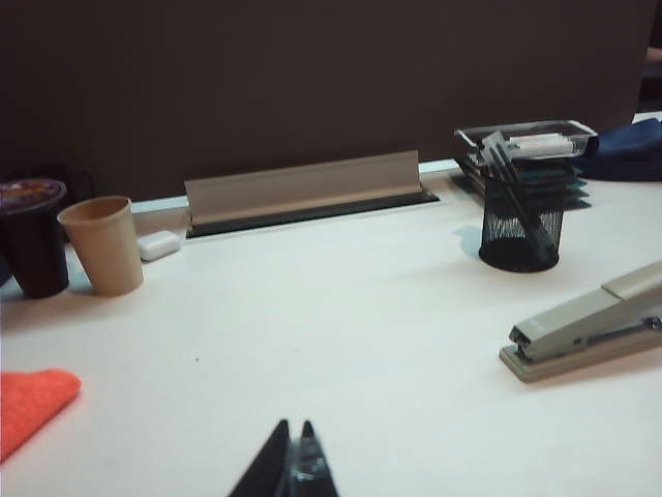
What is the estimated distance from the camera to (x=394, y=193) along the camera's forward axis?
2.432ft

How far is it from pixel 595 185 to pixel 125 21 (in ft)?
2.308

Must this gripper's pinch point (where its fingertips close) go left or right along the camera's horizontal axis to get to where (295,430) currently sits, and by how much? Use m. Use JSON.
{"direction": "left", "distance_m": 0.022}

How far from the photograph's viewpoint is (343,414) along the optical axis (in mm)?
338

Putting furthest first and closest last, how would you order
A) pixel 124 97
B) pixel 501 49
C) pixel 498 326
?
1. pixel 501 49
2. pixel 124 97
3. pixel 498 326

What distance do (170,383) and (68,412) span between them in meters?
0.076

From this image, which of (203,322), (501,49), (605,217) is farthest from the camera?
(501,49)

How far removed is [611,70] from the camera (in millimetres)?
797

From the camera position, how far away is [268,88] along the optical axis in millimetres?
709

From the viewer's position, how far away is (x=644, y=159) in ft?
2.244

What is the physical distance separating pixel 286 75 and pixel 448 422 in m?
0.560

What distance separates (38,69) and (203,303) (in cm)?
43.7

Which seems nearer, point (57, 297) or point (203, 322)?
point (203, 322)

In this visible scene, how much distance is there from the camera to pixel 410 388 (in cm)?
35.6

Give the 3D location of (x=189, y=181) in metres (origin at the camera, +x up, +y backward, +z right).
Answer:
(0.101, -0.700, -0.223)

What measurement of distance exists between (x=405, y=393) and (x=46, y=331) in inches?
14.24

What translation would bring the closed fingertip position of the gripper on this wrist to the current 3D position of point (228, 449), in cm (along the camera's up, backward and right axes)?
(-9.8, -22.5, -6.7)

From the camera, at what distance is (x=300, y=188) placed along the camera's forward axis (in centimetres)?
73.5

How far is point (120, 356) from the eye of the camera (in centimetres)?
42.2

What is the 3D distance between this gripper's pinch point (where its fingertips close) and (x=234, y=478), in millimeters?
237

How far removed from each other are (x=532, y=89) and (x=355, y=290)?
1.722 ft

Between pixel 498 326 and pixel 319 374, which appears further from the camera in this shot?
pixel 498 326

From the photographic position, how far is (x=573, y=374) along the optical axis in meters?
0.355

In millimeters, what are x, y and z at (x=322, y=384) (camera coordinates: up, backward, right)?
(-106, -368, -14)

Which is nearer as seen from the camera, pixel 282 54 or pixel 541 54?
pixel 282 54

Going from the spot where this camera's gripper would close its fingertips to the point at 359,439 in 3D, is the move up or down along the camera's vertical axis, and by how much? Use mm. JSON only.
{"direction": "down", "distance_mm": 90}

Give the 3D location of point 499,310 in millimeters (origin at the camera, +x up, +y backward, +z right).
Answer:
(-56, -438, 148)
